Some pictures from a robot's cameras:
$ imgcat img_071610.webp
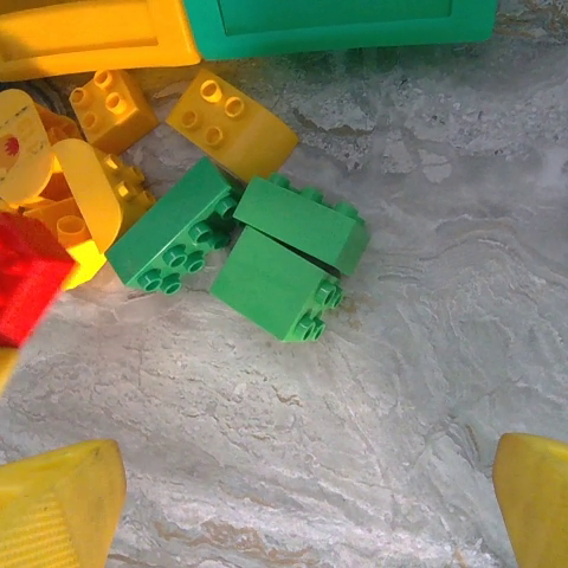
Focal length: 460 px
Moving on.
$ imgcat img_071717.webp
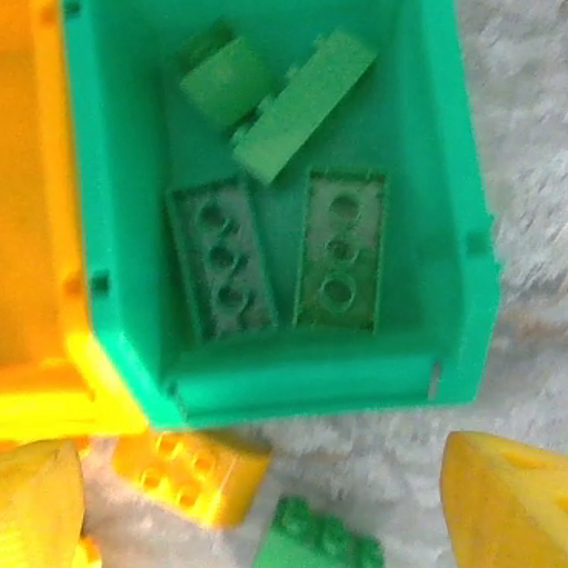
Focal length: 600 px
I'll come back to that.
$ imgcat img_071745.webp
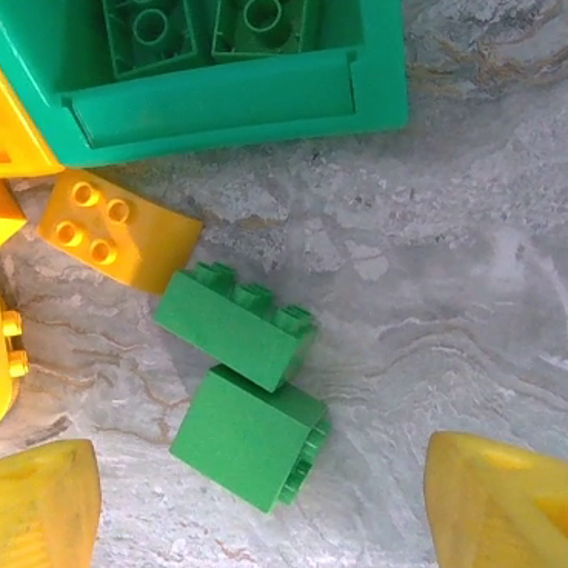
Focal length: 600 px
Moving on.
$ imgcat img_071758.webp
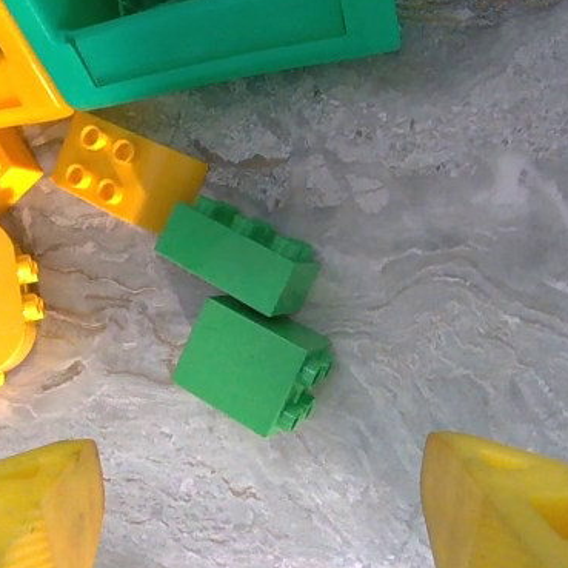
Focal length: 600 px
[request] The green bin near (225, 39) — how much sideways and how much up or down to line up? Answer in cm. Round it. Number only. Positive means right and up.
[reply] -1, +5
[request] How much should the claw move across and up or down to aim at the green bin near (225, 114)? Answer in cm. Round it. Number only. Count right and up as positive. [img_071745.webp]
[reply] -1, +3
